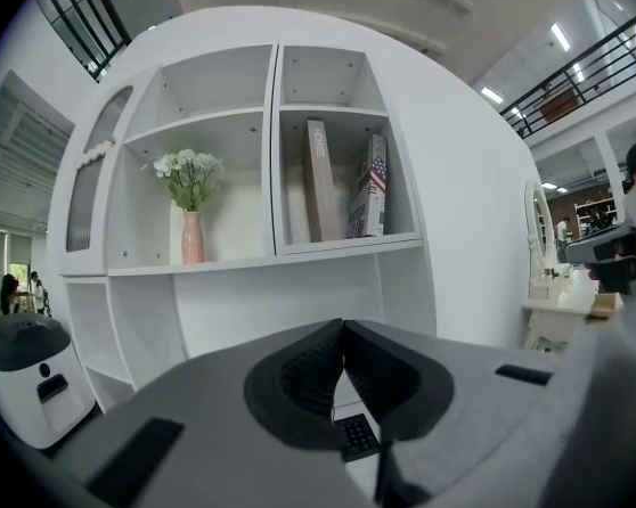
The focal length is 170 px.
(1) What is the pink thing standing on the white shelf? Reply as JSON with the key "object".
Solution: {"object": "vase"}
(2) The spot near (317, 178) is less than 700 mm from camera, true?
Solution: Yes.
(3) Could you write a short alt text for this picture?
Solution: A wrist-camera view of a robot gripper in front of a white shelf unit with decorative items on it.
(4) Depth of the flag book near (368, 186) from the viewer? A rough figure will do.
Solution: About 343 mm.
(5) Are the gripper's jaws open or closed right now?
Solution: Closed, or nearly so
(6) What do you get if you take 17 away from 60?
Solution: 43
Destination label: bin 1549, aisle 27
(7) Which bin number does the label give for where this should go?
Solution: 1549
